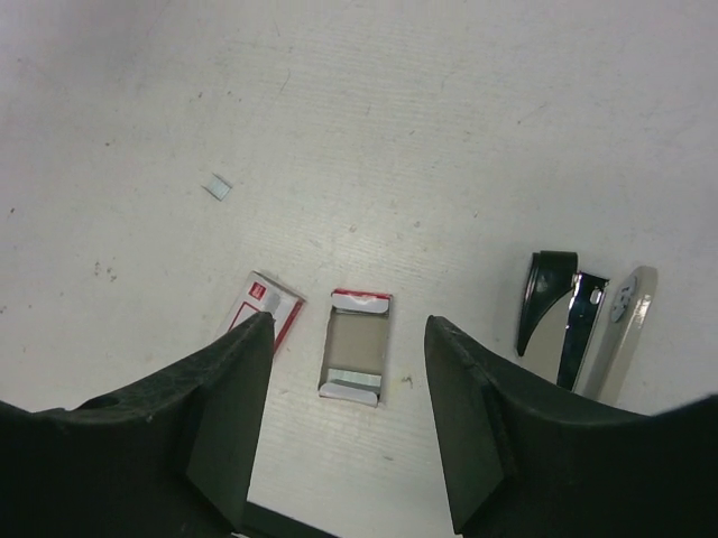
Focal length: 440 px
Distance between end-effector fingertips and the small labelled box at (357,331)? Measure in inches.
5.5 in
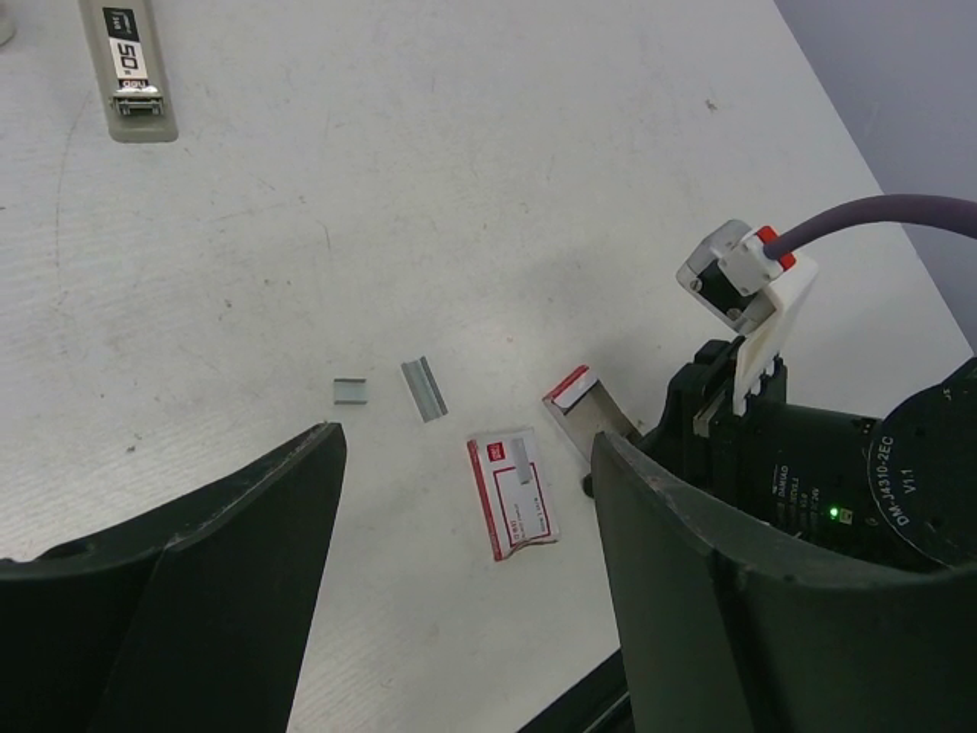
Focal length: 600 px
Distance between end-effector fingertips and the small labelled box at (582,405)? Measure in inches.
9.4 in
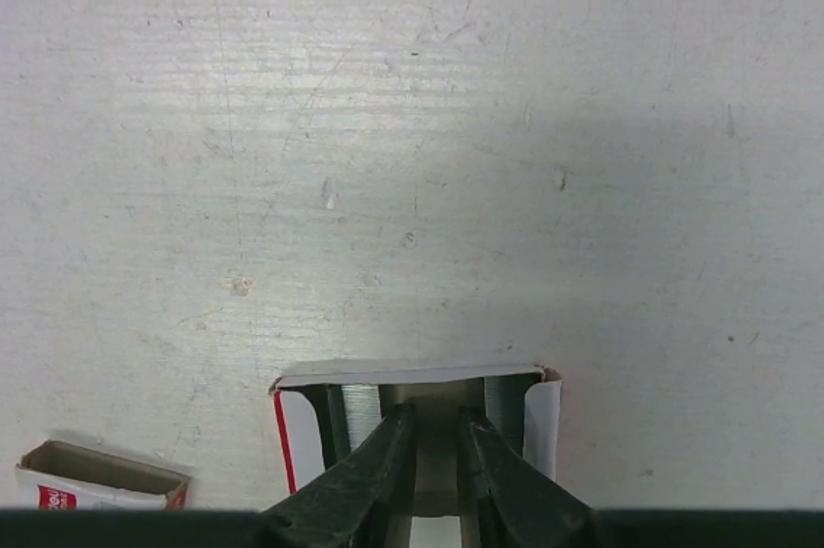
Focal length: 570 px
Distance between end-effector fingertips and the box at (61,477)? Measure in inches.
3.8 in
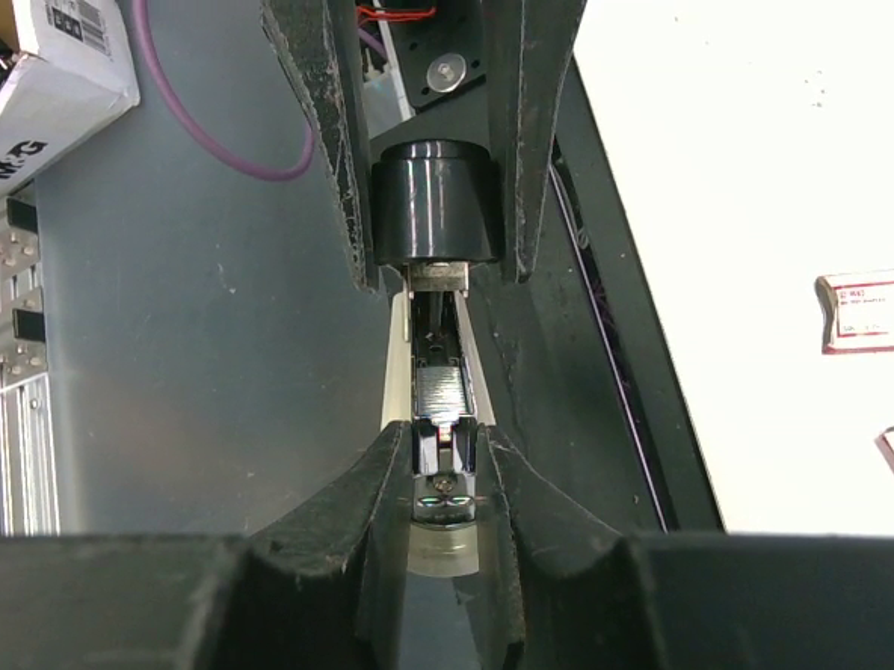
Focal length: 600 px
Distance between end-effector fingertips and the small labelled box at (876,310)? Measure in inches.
10.1 in
